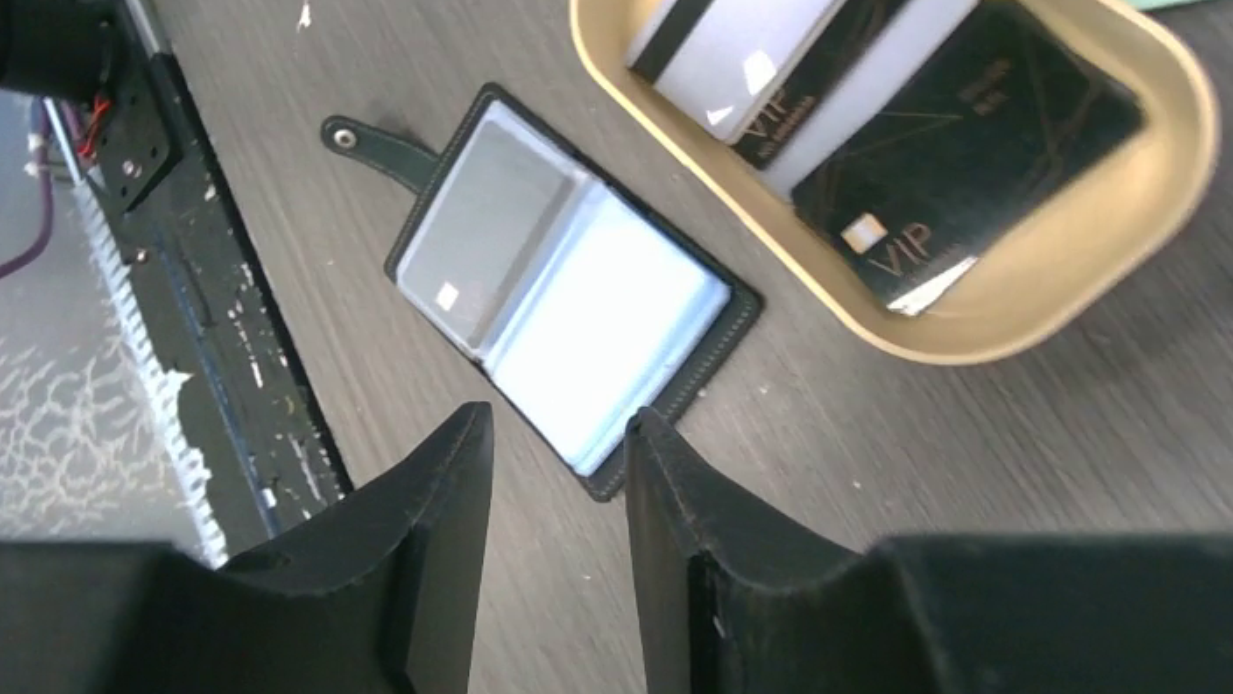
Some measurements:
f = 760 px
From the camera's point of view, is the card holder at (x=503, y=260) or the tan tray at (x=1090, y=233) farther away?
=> The card holder.
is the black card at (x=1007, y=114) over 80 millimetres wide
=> No.
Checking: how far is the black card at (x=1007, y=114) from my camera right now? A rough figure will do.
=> About 22 centimetres.
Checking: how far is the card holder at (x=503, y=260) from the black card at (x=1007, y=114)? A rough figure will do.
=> About 19 centimetres.
